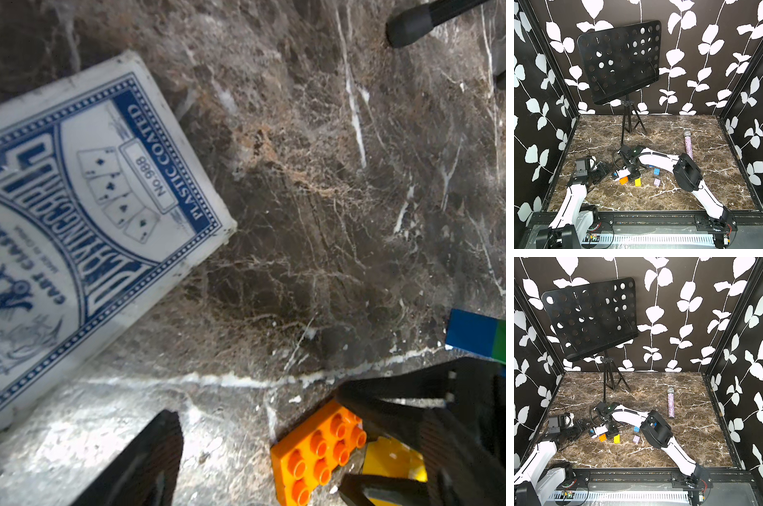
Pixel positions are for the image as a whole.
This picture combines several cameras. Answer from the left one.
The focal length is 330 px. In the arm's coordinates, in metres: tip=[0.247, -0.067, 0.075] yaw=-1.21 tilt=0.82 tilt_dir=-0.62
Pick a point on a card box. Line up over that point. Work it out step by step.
Card box: at (16, 237)
Spot straight below the gripper: (200, 356)
Error right in the image: about -0.060 m
Error up in the image: about 0.051 m
Image right, in the arm's axes = (cos(yaw), sin(yaw)) = (cos(-1.21), sin(-1.21)) = (0.353, -0.936)
Image up, in the arm's axes = (-sin(yaw), cos(yaw)) = (0.936, 0.353)
Move = error right * image right + error up * image up = -0.060 * (0.353, -0.936) + 0.051 * (0.936, 0.353) = (0.027, 0.074) m
Target = tip + move = (0.247, -0.067) + (0.027, 0.074) = (0.274, 0.007) m
Length of the move = sqrt(0.027^2 + 0.074^2) = 0.079 m
Lined up before moving (within 0.02 m)? 0.079 >= 0.02, so no
